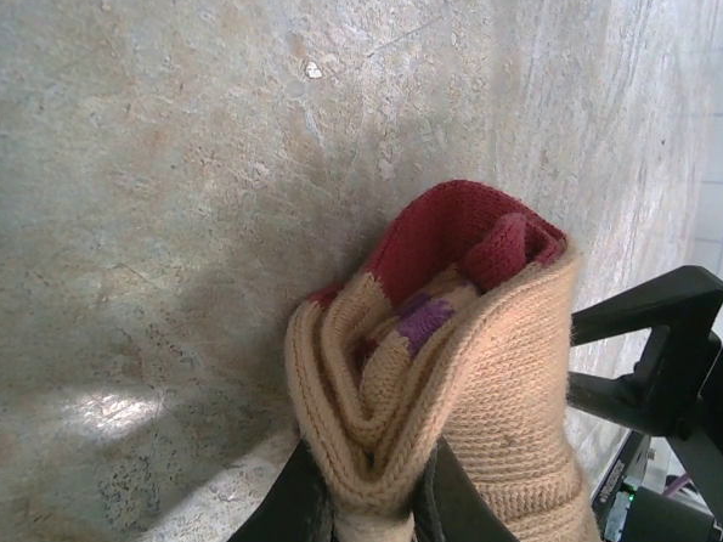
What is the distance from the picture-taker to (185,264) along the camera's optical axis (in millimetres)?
81

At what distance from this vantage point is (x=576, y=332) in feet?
0.528

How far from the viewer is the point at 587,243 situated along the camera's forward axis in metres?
0.232

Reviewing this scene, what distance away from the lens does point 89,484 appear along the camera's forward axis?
0.246 feet

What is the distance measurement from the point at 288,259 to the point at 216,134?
2.8 cm

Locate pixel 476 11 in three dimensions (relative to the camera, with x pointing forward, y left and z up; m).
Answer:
(0.130, -0.032, 0.071)

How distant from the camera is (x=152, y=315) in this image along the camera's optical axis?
0.255 feet

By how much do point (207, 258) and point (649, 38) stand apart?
0.896 ft

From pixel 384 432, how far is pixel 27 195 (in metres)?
0.060

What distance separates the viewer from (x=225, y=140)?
8.2 centimetres

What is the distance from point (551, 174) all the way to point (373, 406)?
0.143 m

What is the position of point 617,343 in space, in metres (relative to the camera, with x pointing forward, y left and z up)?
(0.313, -0.170, -0.048)

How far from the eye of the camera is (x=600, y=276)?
0.257 metres

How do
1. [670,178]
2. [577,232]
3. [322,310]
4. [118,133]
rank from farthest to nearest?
1. [670,178]
2. [577,232]
3. [322,310]
4. [118,133]

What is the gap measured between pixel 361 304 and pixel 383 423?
0.091ft

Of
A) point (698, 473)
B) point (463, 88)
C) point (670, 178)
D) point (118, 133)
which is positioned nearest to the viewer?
point (118, 133)

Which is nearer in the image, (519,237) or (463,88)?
(519,237)

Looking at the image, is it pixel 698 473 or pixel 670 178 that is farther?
pixel 670 178

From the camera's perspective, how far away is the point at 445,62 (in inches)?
4.85

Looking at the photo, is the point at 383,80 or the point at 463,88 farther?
the point at 463,88

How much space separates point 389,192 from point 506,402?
0.056 m

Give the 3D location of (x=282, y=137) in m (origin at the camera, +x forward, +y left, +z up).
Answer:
(0.090, 0.015, 0.025)

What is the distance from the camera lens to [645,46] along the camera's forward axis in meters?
0.248
